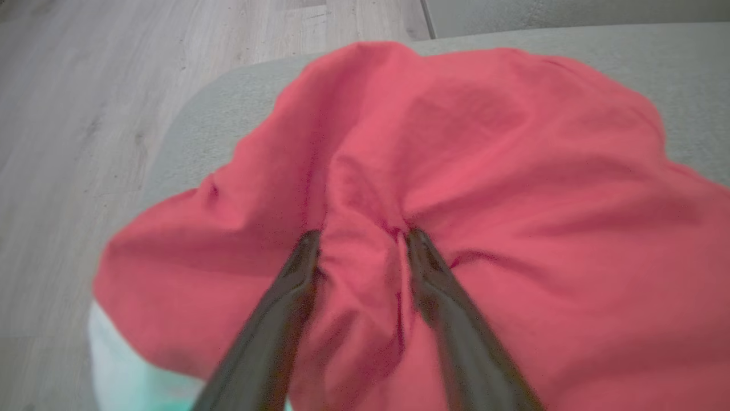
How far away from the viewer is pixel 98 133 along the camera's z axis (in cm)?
73.7

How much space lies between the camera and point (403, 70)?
0.363ft

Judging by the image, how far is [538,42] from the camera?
23.2cm

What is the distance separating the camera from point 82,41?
91.1 centimetres

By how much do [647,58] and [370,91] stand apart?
254mm

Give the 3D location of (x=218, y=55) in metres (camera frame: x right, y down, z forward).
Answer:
(-0.444, -0.490, 0.817)

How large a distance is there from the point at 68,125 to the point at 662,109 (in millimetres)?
1233

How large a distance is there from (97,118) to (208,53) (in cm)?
36.7

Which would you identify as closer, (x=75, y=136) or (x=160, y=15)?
(x=75, y=136)

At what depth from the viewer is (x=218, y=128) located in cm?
22.4

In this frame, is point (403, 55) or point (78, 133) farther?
point (78, 133)

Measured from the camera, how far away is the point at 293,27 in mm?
840

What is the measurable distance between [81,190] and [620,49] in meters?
1.037

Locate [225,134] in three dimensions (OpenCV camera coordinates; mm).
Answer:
(-112, -67, 220)

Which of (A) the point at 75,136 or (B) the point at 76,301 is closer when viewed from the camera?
(B) the point at 76,301

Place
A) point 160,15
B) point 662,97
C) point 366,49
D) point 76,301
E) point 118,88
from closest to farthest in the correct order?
point 366,49, point 662,97, point 76,301, point 118,88, point 160,15

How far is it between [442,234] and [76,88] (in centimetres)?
124.6

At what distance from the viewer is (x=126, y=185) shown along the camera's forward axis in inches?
26.51

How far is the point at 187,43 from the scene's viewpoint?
85.3 cm

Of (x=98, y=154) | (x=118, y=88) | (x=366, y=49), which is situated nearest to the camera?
(x=366, y=49)

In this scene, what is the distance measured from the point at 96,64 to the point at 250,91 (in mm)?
1065

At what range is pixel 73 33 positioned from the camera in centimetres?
93.9

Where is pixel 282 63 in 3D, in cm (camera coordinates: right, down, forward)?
(-7.9, -14.6, 25.9)
